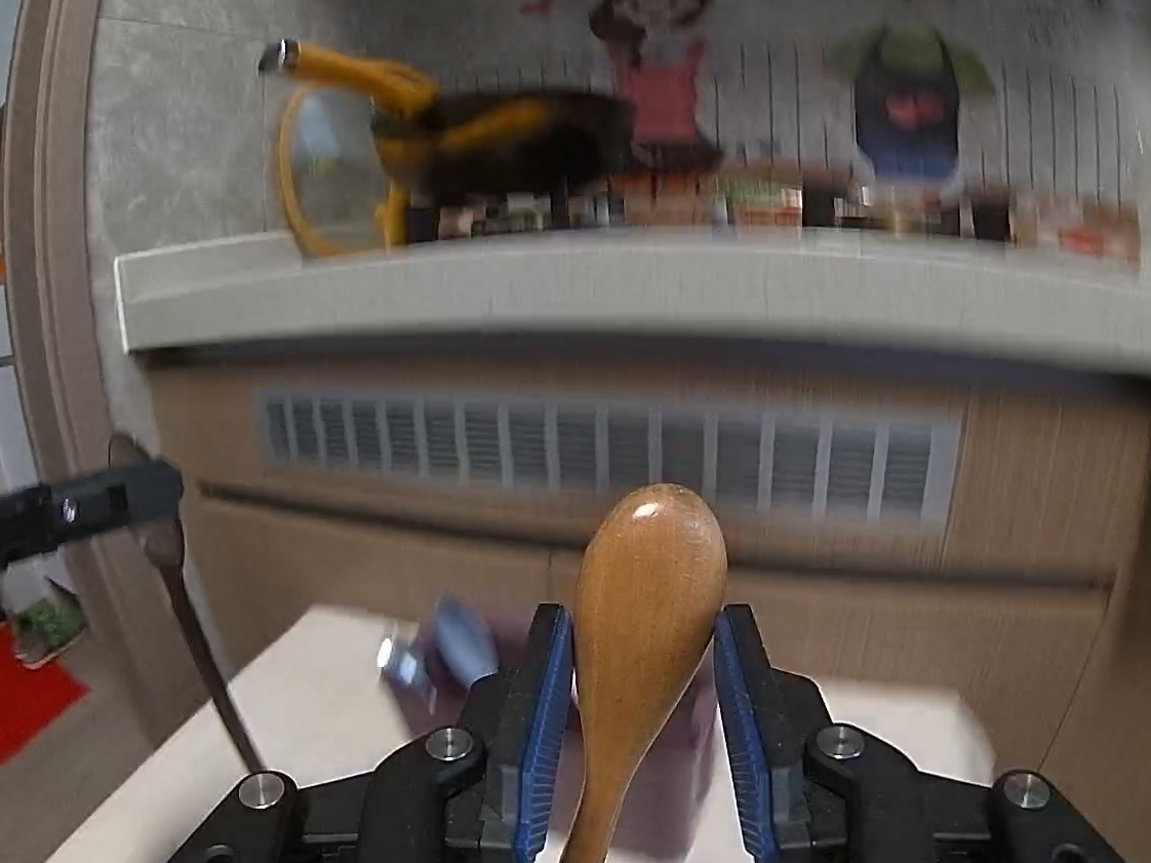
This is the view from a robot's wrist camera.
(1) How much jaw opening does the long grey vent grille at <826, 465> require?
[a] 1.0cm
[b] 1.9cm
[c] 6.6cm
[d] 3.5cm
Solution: [c] 6.6cm
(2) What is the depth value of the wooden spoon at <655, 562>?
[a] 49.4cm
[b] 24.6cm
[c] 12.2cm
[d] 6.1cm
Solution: [c] 12.2cm
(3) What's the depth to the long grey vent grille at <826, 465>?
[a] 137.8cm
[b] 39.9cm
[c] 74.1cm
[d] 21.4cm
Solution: [b] 39.9cm
